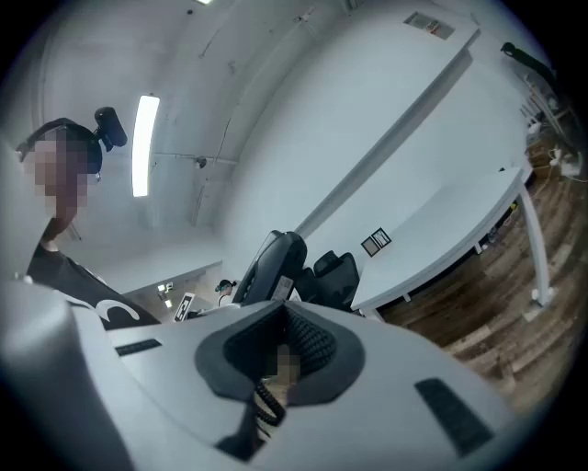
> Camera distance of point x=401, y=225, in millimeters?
1084 mm
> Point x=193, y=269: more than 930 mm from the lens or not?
yes
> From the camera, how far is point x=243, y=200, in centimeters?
203.8 cm
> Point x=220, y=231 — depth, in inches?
102.7 in
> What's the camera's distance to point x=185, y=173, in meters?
1.709 m
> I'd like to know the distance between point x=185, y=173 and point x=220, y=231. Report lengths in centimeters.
126.9 cm
